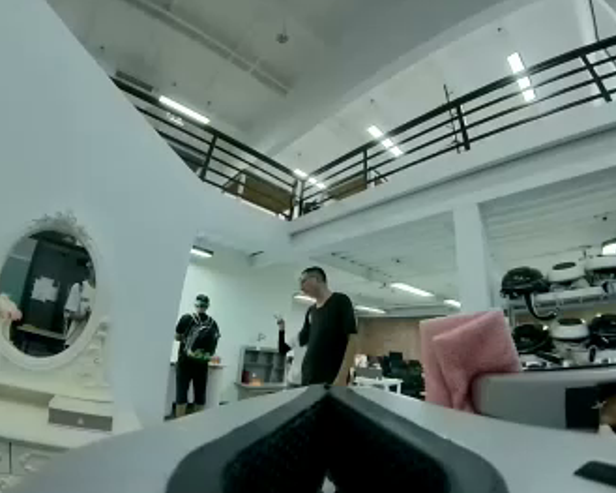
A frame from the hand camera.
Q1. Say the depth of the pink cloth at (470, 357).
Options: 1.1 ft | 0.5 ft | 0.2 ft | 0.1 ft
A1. 0.5 ft

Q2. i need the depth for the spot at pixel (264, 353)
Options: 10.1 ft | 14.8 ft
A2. 14.8 ft

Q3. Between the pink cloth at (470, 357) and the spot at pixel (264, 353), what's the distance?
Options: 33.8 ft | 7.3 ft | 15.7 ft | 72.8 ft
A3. 15.7 ft

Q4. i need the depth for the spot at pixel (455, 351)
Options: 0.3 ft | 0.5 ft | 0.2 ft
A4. 0.5 ft

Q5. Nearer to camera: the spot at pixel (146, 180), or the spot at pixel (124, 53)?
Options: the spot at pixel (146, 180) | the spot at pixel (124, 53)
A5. the spot at pixel (146, 180)

